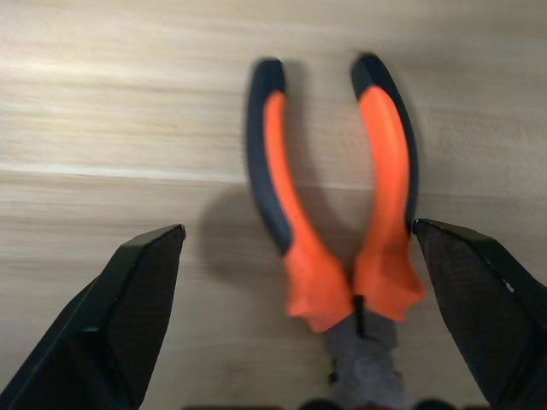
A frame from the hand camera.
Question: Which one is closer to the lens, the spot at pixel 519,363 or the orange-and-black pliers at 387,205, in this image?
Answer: spot at pixel 519,363

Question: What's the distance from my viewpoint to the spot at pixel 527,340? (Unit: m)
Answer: 0.061

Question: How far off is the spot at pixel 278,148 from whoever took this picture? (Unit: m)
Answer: 0.107

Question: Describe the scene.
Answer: A pair of pliers with orange and black handles lies on a light wood-grain surface. The handles are spread apart and point toward the top of the view, with the metal head toward the bottom. Dark gripper fingers show on the left and right.

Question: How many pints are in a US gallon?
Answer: There are 8 US pints in a US gallon.

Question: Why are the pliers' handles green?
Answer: The handles aren't green; they are orange and black.

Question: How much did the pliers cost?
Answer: I can't tell the price of the pliers from a photo.

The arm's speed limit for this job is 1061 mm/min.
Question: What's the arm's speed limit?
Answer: The arm's speed limit is 1061 mm/min.

